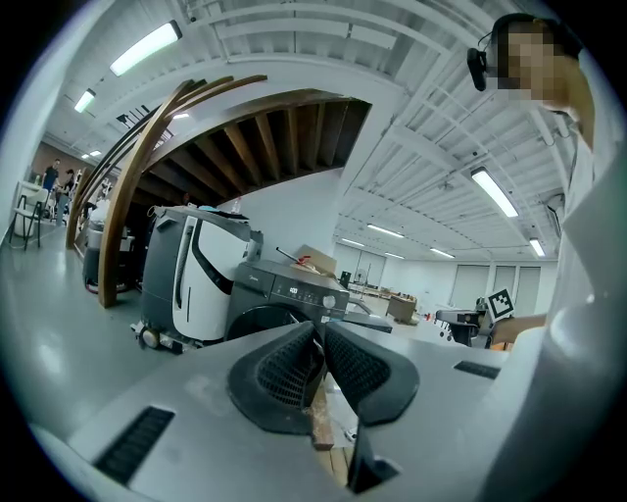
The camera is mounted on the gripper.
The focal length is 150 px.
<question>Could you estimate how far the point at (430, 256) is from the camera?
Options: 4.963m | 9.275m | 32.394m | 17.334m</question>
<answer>4.963m</answer>
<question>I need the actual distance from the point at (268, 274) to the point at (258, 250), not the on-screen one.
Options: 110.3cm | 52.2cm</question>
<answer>110.3cm</answer>
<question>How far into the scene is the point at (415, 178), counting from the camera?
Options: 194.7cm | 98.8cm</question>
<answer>194.7cm</answer>
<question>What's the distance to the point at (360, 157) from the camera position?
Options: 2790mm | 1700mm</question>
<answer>1700mm</answer>
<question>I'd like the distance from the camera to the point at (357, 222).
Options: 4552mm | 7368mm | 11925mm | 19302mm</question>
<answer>4552mm</answer>
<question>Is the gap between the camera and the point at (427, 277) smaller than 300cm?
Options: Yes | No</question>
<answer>No</answer>
